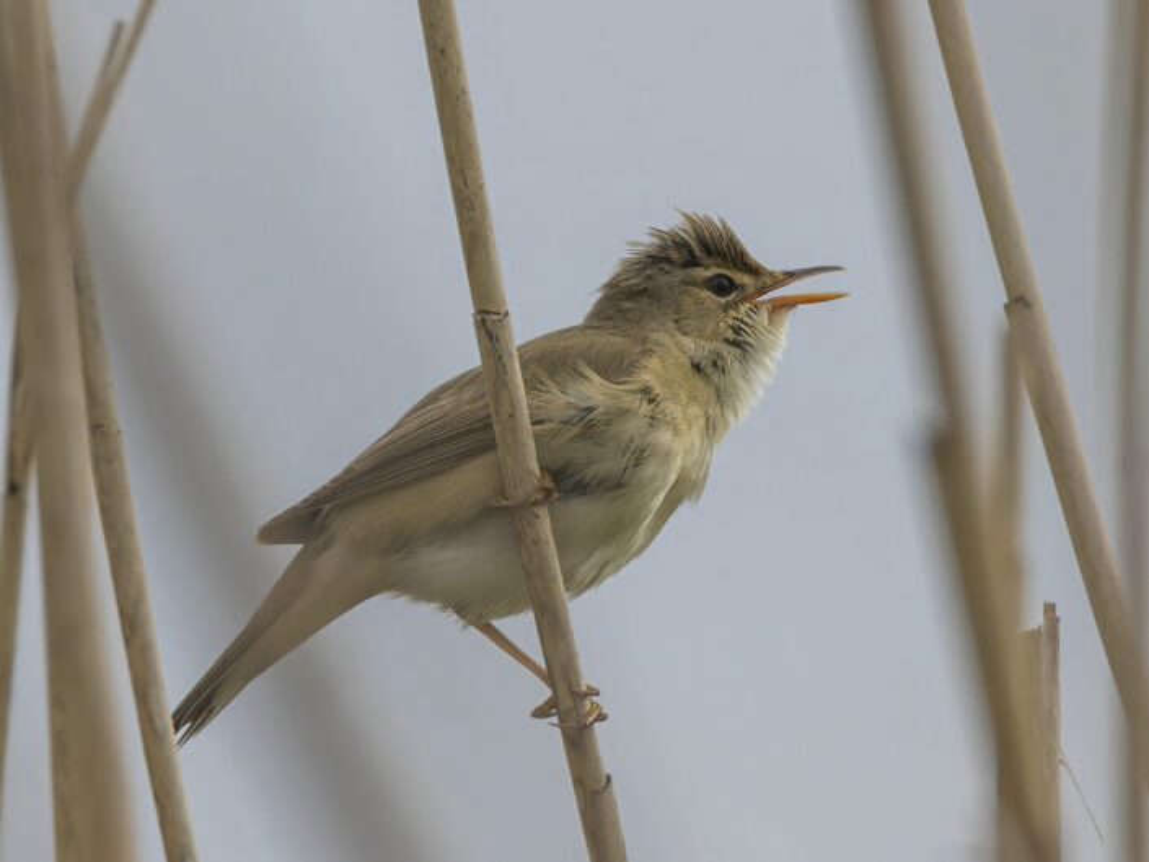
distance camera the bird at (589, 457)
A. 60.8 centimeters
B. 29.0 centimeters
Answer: B. 29.0 centimeters
